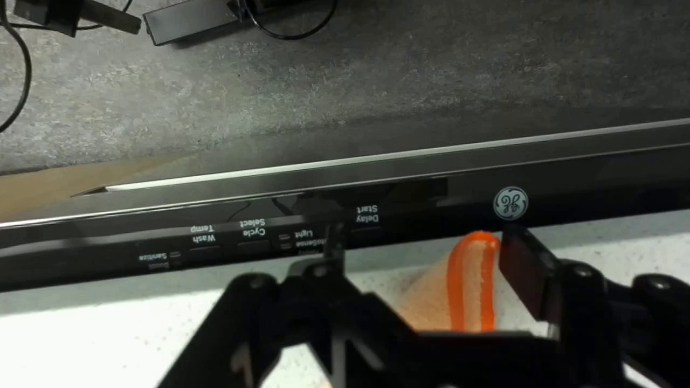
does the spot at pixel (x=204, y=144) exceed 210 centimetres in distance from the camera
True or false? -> false
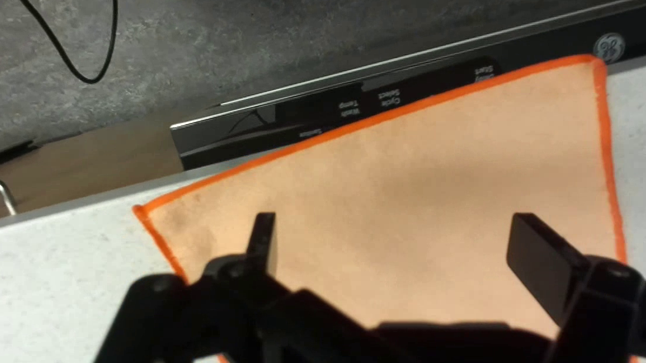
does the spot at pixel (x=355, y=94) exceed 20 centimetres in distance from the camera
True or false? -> true
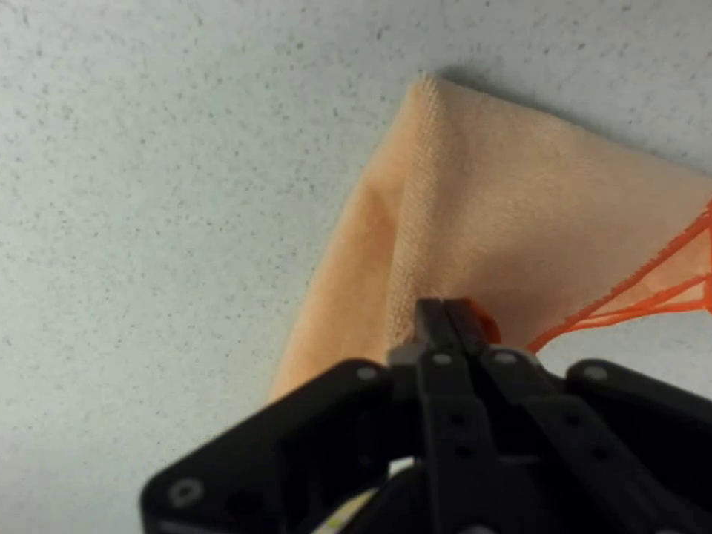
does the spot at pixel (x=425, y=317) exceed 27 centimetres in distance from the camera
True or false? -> false
